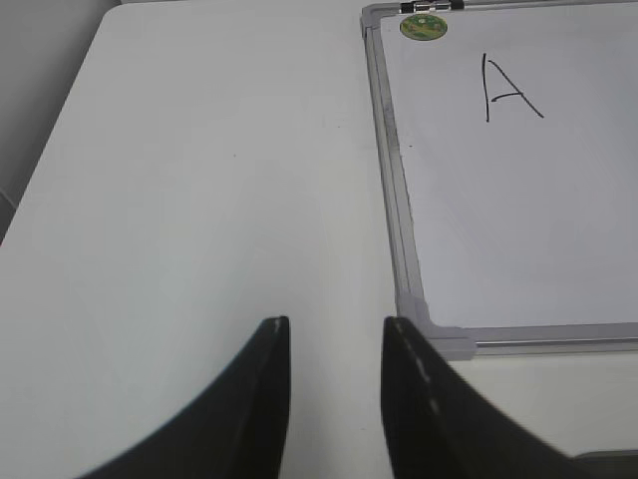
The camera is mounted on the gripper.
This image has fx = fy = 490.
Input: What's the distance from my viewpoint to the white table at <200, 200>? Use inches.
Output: 17.7in
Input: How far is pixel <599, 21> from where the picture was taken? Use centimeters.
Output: 57.6cm
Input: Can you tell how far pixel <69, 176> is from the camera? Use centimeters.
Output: 47.5cm
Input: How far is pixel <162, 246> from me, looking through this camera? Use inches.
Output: 16.5in
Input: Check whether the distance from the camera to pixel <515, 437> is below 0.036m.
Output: No
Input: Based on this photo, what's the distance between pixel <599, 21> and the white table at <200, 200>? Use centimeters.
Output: 50.1cm
